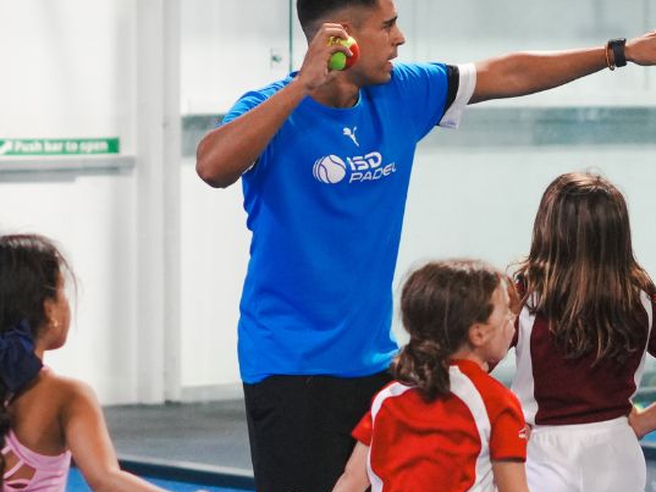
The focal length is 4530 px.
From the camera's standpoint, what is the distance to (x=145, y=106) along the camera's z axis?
21.7 meters

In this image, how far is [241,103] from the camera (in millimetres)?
9566

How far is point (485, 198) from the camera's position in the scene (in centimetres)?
1724

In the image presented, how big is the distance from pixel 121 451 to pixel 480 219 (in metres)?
3.16

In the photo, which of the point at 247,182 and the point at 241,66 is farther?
the point at 241,66

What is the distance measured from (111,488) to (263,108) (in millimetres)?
1828

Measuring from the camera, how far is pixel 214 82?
67.7ft

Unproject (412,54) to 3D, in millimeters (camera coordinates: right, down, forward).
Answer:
(320, -728, 17193)

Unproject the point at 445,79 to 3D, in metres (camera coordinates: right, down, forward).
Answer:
(0.26, -0.37, 10.00)

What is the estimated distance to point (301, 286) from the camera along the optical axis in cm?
946

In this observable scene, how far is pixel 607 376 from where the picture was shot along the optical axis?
921cm

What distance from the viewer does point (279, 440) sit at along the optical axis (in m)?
9.53

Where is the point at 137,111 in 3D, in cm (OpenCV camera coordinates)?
(-91, -64, 2171)

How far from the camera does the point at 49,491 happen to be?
7.52 metres

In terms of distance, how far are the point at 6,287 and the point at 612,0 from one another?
9472 millimetres

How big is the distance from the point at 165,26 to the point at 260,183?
39.3 feet

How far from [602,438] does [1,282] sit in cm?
198

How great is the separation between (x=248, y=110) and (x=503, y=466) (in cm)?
137

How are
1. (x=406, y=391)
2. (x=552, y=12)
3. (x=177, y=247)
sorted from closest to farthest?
(x=406, y=391) → (x=552, y=12) → (x=177, y=247)

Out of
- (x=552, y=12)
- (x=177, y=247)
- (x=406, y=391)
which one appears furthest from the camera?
(x=177, y=247)

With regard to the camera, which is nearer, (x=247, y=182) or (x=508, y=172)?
(x=247, y=182)

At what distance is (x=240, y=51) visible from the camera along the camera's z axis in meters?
19.9

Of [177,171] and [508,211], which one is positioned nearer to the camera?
[508,211]
